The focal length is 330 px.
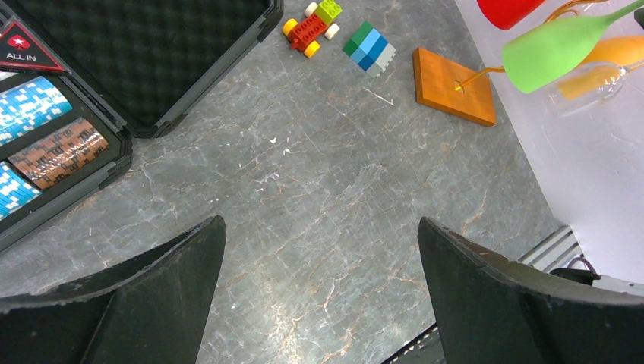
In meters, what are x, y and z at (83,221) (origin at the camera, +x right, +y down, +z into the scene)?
(-0.258, 0.040, 0.345)

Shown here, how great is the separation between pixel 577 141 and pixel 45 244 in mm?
931

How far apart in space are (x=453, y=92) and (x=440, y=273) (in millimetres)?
628

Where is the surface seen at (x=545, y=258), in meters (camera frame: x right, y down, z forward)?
(0.468, 0.163, 0.697)

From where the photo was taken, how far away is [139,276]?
0.265 feet

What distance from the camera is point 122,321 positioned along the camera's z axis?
2.85 inches

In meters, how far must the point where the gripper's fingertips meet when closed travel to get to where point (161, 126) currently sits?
0.27

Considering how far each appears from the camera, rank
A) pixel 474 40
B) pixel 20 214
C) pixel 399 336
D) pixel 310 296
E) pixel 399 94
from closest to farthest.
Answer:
pixel 20 214
pixel 310 296
pixel 399 336
pixel 399 94
pixel 474 40

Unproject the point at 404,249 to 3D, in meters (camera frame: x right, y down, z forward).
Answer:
(0.125, 0.108, 0.530)

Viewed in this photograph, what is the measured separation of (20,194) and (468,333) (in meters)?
0.36

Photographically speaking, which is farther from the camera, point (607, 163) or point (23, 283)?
point (607, 163)

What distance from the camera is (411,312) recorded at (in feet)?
1.66

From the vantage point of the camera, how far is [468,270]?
96 millimetres

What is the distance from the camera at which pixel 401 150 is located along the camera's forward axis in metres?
0.58

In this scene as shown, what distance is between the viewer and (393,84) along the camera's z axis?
62.2 centimetres

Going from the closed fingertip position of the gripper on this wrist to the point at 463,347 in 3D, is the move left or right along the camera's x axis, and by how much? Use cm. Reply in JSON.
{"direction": "right", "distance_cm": 4.4}

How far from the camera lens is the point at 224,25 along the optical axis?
32.2 centimetres

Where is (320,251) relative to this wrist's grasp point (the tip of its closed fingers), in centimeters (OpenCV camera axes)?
(-0.8, 7.8, 31.2)

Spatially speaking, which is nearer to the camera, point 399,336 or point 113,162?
point 113,162

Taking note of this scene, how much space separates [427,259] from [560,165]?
795 millimetres

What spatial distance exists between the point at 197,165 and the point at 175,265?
1.122ft

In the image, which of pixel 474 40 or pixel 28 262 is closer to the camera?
pixel 28 262

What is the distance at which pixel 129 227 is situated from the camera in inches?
14.27

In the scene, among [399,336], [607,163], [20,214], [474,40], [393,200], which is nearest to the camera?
[20,214]

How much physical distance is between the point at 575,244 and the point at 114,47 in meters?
0.95

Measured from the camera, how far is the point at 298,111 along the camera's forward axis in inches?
19.96

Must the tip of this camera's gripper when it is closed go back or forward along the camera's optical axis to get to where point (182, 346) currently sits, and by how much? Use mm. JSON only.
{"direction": "back", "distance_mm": 46}
